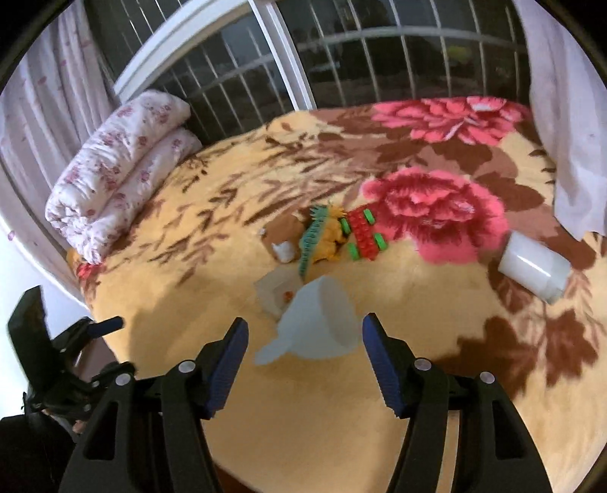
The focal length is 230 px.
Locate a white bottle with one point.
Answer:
(533, 267)

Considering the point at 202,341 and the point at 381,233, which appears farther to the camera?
the point at 381,233

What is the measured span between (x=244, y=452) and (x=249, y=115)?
963mm

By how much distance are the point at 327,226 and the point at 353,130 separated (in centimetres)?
31.8

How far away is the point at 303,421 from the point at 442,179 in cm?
33.3

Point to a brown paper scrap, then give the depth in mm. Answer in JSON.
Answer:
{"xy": [282, 237], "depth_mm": 263}

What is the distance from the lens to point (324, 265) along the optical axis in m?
0.264

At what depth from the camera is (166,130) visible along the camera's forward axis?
596 millimetres

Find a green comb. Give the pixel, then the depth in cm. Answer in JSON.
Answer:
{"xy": [312, 237], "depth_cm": 24.2}

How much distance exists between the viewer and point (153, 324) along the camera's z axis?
0.842ft

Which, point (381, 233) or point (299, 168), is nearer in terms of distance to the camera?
point (381, 233)

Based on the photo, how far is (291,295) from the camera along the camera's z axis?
215mm

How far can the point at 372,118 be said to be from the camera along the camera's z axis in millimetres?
445

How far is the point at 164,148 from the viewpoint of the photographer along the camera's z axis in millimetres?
606

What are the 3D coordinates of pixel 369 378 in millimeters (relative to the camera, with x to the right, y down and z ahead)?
(47, 86, 155)

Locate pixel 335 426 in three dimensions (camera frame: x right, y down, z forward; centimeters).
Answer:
(2.1, 11.5, 13.4)

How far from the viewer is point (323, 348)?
154mm

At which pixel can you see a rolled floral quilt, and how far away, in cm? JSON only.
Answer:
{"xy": [118, 170], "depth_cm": 47.0}

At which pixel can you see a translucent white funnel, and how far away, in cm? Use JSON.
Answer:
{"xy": [322, 322], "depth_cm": 14.7}

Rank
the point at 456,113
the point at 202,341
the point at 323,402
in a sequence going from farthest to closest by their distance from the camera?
the point at 456,113, the point at 202,341, the point at 323,402

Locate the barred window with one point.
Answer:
(379, 50)

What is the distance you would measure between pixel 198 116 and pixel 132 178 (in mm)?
483

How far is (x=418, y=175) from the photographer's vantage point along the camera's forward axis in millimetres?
294
